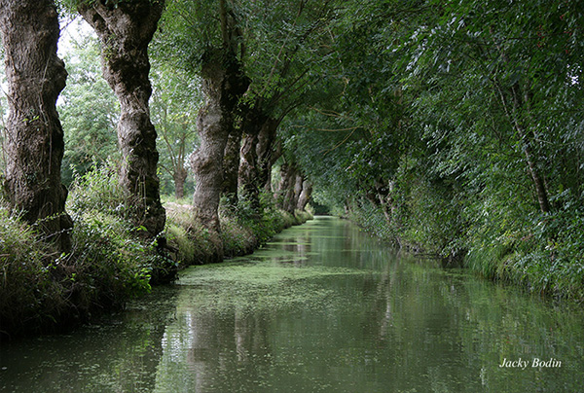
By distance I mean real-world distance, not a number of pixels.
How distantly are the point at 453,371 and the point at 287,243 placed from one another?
13.8m

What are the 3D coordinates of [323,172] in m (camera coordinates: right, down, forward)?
(1.29, -0.97, 21.61)

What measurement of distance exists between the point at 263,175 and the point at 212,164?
8145 mm

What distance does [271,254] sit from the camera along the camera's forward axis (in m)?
13.1

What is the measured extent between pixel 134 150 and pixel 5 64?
2448 mm

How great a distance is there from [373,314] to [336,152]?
13.1m

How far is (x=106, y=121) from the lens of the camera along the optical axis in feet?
111

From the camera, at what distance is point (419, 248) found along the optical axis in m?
14.1

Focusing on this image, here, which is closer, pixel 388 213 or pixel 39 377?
pixel 39 377

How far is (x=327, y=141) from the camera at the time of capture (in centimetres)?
1916

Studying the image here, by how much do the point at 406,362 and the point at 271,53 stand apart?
958 cm

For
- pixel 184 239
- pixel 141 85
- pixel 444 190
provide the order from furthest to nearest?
pixel 444 190 → pixel 184 239 → pixel 141 85

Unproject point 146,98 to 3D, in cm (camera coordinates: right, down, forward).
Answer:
(-208, -140, 760)

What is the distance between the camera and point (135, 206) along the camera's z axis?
23.9ft

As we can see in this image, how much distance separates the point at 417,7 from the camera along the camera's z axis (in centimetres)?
613

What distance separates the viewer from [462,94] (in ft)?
25.3

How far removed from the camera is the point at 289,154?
27.3 metres

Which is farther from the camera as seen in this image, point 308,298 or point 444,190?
point 444,190

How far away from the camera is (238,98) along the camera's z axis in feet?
39.0

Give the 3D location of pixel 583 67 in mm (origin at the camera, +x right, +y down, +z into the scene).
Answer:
(2445, -1082, 4457)

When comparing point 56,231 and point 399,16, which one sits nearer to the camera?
point 56,231

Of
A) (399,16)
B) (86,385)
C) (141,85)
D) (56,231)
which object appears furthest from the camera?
(141,85)

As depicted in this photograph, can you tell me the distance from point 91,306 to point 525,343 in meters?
3.93
